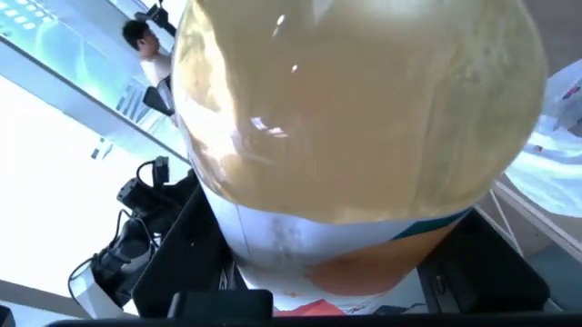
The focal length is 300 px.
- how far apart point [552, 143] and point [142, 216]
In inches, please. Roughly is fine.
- Around 28 inches.
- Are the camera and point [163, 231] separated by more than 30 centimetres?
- Yes.
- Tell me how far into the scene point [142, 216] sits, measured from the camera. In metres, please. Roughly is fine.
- Around 0.59 metres.
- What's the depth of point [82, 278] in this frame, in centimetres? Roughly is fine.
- Around 60 centimetres.
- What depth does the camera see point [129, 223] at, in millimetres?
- Around 588 millimetres.
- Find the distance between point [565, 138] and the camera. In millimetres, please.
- Around 411 millimetres.
